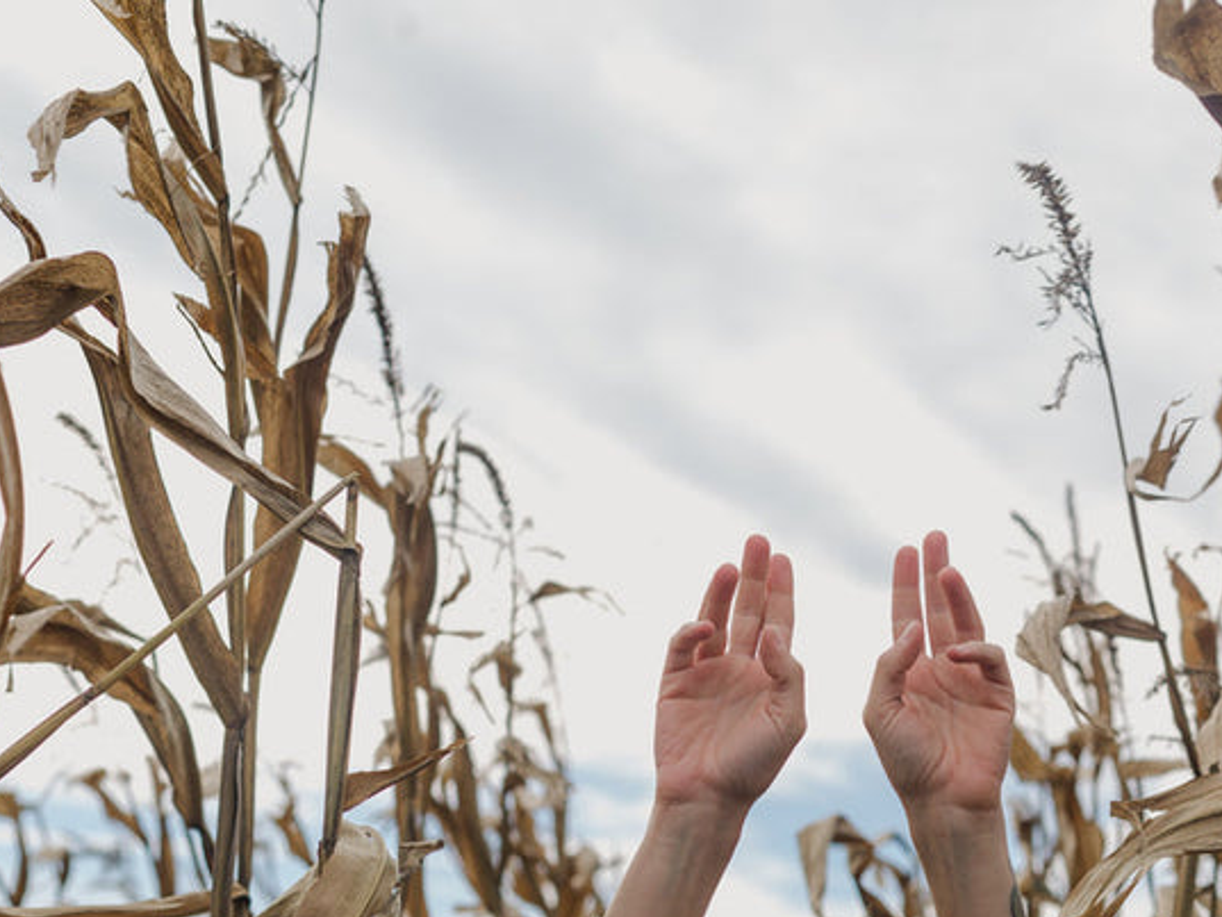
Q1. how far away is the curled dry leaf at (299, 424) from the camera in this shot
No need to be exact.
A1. 1.18 meters

